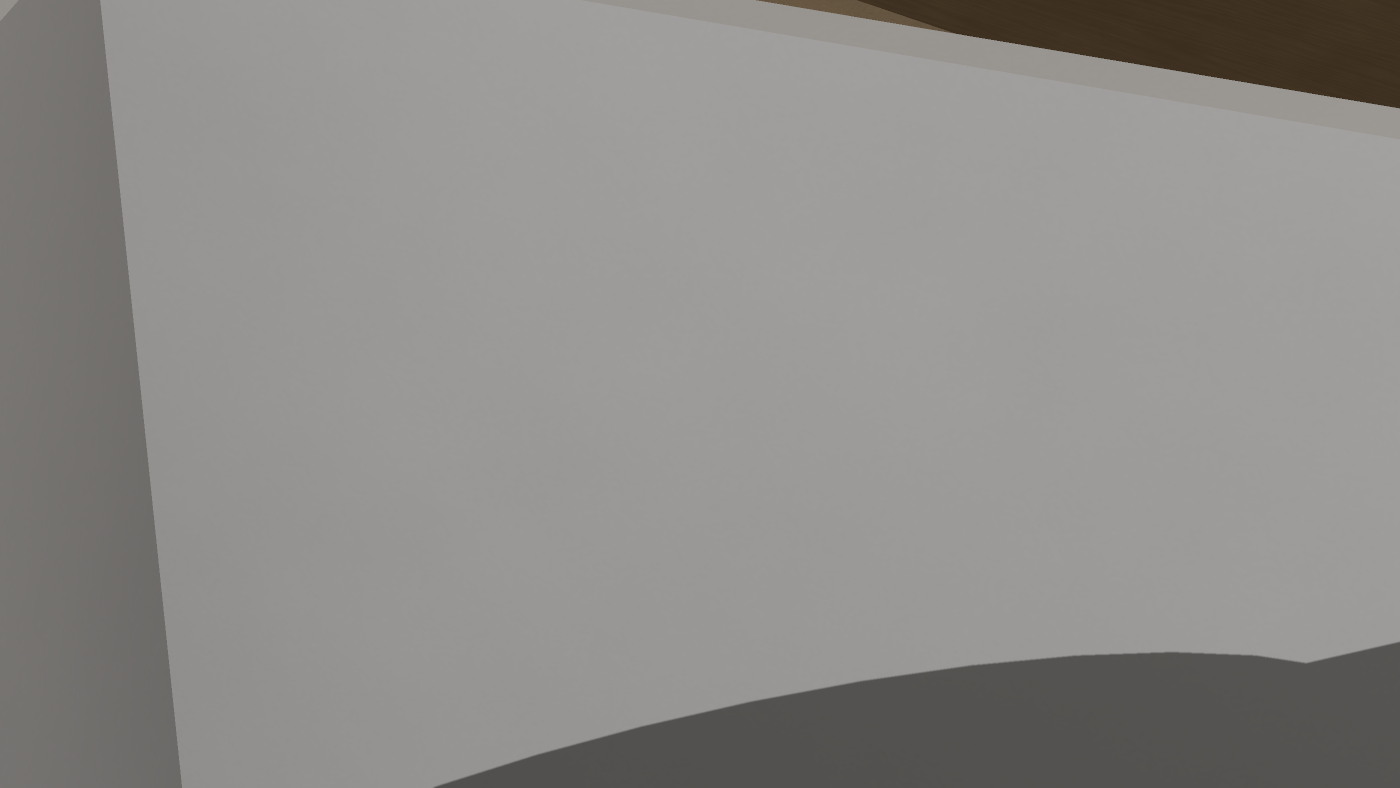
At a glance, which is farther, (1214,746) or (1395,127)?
(1214,746)

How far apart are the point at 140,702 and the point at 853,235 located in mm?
121

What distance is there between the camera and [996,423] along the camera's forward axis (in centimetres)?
37.7

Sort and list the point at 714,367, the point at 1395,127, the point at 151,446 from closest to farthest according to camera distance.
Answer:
the point at 1395,127
the point at 714,367
the point at 151,446

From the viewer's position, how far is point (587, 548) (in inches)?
15.99

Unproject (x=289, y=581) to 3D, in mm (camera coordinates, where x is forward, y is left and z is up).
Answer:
(424, 51, -23)

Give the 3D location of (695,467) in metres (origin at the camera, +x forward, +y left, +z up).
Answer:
(0.394, 0.001, -0.008)

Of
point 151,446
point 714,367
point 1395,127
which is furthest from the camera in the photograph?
point 151,446

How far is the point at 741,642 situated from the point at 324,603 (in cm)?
5.4

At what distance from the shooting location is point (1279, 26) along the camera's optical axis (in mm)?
2557

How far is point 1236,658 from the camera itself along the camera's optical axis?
0.388m

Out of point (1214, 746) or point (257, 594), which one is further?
point (257, 594)

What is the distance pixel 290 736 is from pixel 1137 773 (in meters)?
0.111

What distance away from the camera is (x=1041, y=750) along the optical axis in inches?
15.92

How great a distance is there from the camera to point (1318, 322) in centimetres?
35.7

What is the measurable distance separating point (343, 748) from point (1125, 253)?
13.5 centimetres

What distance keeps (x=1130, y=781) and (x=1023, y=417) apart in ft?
0.175

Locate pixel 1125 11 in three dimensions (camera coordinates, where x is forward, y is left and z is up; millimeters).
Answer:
(2570, -320, 287)

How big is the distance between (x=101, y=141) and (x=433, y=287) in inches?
1.61

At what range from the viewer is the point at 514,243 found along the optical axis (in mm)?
382

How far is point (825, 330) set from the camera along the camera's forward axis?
0.377 m

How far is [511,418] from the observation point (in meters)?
0.397
